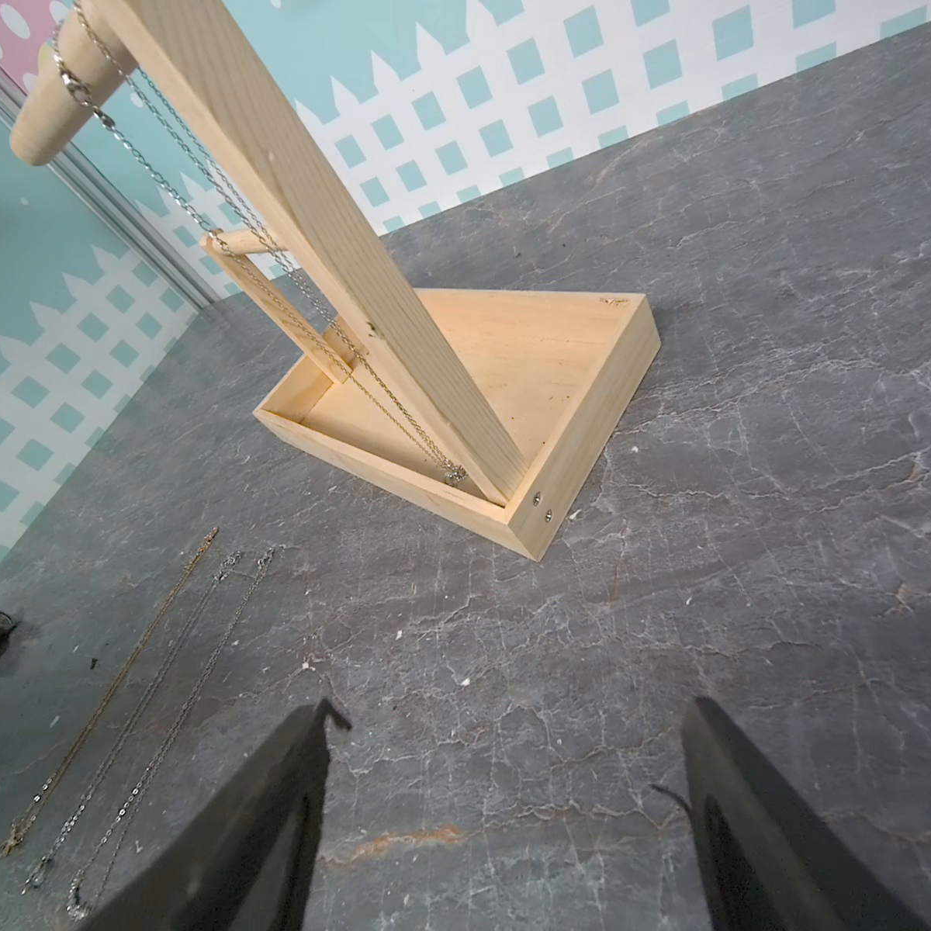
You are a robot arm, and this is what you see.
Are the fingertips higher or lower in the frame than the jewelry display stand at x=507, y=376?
lower

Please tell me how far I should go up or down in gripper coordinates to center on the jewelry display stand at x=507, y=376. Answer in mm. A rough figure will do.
33 down

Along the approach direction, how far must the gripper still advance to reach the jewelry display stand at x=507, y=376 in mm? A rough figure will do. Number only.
292

